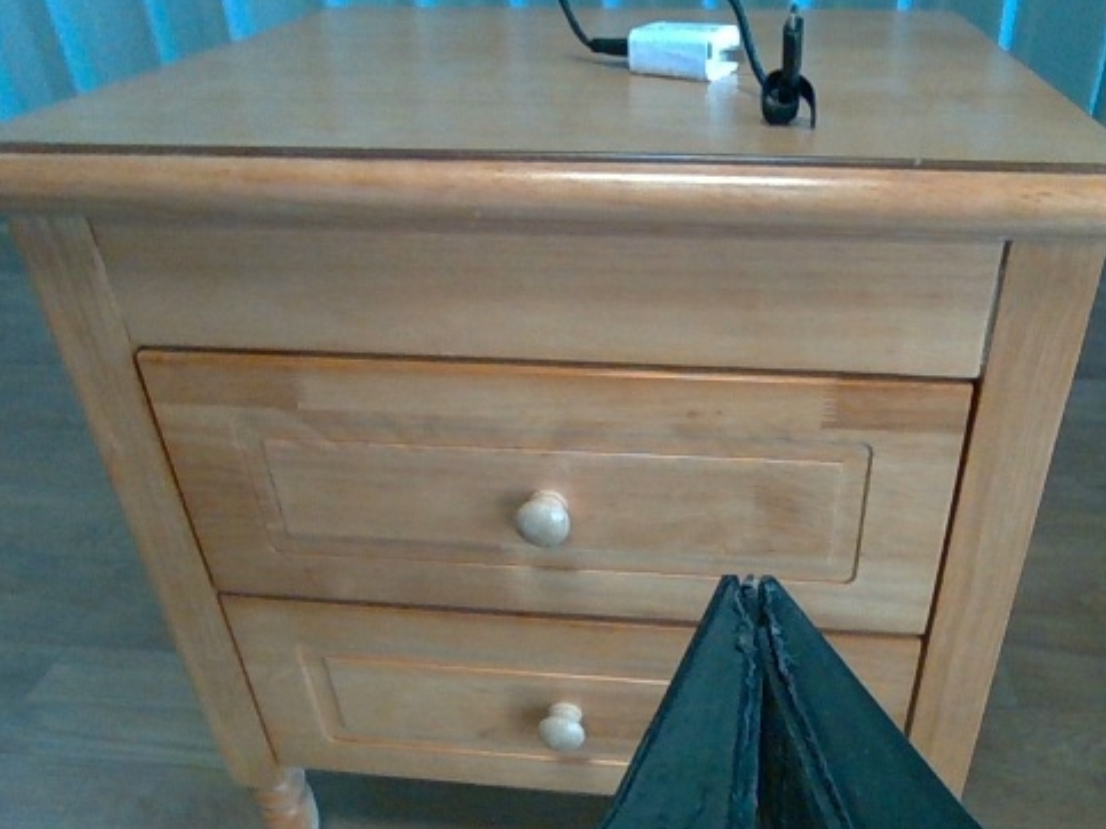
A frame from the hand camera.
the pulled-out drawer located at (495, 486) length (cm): 36
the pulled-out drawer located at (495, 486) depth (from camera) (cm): 43
